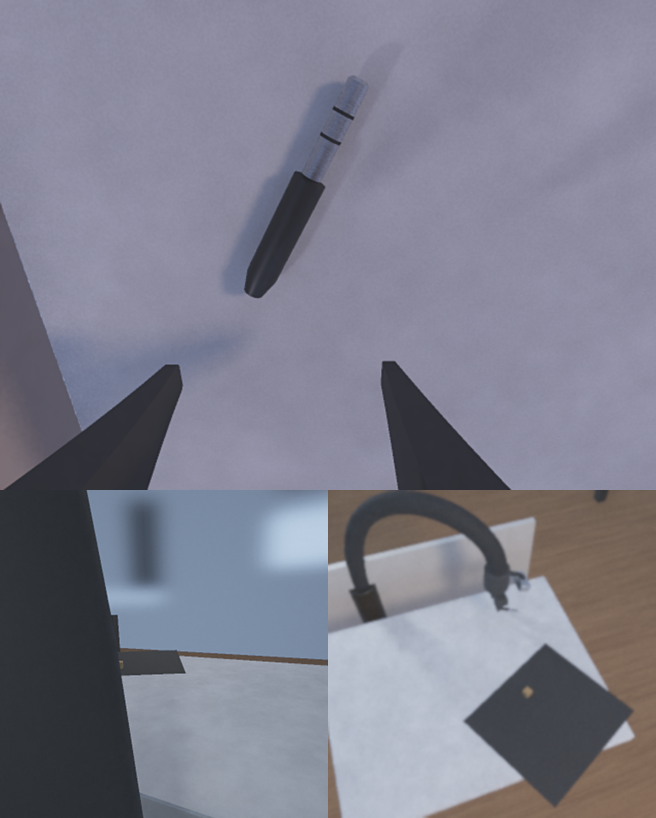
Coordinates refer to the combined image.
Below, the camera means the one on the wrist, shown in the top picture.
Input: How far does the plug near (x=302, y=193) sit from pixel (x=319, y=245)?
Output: approx. 23 millimeters
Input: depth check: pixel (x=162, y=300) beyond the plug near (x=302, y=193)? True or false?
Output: true
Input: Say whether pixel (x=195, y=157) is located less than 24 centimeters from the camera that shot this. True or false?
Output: true
